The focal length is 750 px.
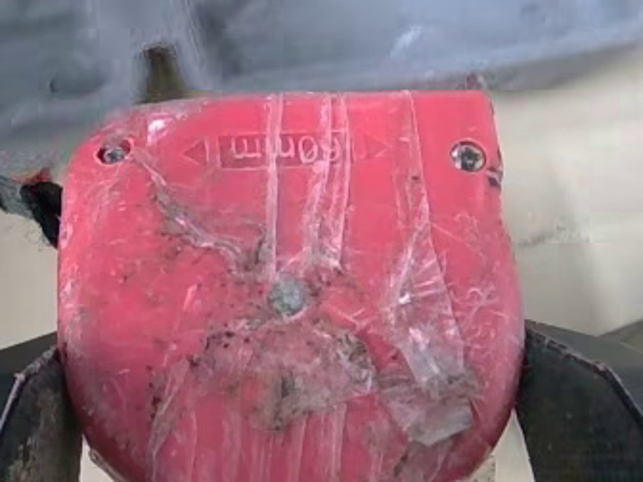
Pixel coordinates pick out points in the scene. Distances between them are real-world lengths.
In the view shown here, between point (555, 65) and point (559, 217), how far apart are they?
37mm

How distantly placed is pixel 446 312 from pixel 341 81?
9.9 centimetres

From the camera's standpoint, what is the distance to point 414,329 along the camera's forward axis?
92 mm

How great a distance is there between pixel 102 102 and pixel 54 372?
0.290ft

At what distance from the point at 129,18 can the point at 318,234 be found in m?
0.107

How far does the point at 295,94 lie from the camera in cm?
10.4

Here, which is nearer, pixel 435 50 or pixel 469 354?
pixel 469 354

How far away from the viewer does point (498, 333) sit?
0.095 m

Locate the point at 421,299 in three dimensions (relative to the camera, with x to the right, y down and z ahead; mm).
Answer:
(12, 7, 94)

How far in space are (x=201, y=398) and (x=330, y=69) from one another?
0.118 m

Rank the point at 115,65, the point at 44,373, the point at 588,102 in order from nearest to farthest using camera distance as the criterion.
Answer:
1. the point at 44,373
2. the point at 115,65
3. the point at 588,102

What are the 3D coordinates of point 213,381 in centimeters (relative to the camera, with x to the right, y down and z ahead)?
(-1.3, 1.6, 8.6)

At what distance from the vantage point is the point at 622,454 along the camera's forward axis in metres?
0.074

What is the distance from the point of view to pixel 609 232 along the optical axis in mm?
195

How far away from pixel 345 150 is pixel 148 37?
0.306ft

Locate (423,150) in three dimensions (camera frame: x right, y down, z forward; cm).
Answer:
(1.3, -1.2, 10.3)

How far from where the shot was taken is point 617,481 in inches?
2.93

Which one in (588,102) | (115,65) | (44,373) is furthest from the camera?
(588,102)

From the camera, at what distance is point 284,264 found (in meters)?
0.093

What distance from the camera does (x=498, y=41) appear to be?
20.0 cm

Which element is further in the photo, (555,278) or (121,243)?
(555,278)

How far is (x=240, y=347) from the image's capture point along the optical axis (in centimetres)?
8.8

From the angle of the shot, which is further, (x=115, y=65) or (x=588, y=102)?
(x=588, y=102)
